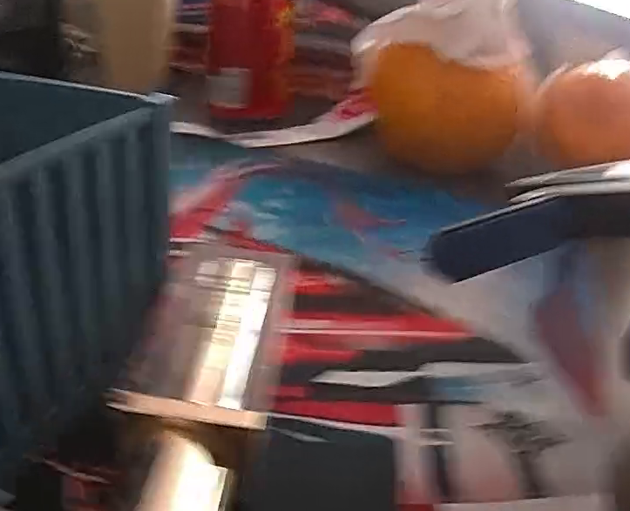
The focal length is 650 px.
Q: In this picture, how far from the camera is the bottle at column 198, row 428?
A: approximately 159 mm
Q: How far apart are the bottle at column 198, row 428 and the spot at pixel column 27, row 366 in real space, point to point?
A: approximately 53 mm
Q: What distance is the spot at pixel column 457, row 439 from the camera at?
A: approximately 214 mm
